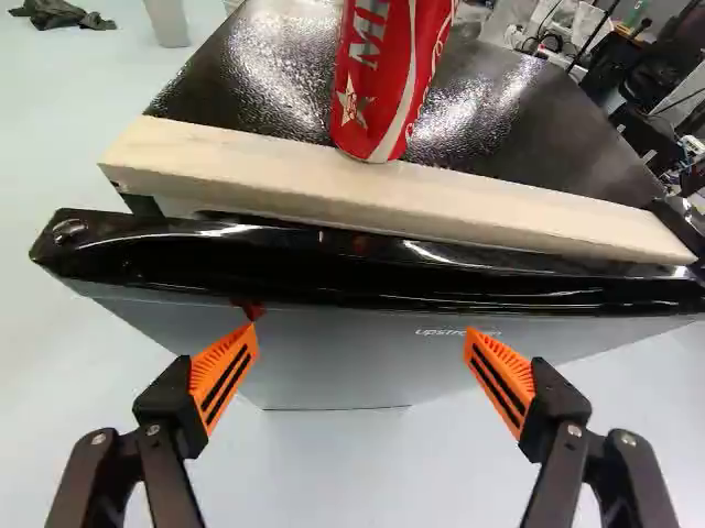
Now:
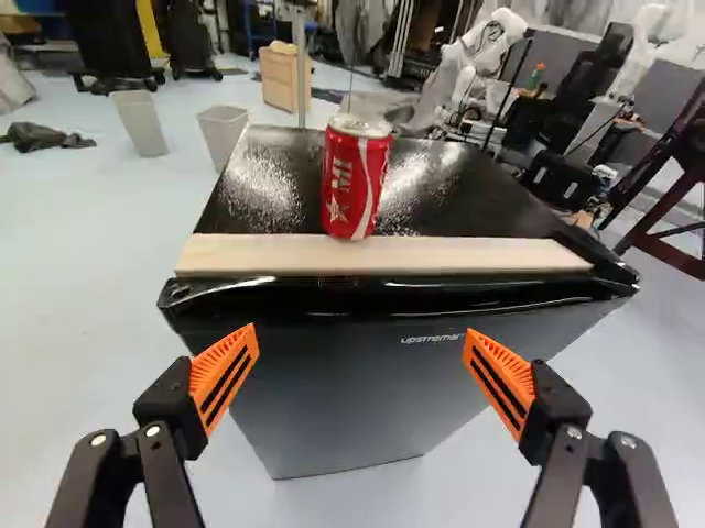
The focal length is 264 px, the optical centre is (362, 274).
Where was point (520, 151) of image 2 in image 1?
[594, 102]
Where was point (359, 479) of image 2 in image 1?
[343, 416]
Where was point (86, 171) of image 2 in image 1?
[102, 57]
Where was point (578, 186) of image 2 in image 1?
[656, 155]
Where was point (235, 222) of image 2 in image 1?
[205, 107]
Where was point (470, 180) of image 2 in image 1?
[551, 110]
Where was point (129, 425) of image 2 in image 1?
[132, 328]
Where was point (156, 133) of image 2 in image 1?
[178, 19]
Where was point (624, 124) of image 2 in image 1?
out of view
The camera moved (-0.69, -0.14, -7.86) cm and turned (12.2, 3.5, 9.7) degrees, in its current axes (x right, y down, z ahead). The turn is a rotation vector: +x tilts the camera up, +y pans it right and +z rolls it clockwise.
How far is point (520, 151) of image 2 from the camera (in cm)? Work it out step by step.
Match in image 1: (594, 102)
Lens distortion: too large to triangulate
Depth ≈ 278.5 cm
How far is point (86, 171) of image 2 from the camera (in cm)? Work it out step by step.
Match in image 1: (102, 57)
Lens distortion: too large to triangulate
Depth ≈ 175.6 cm
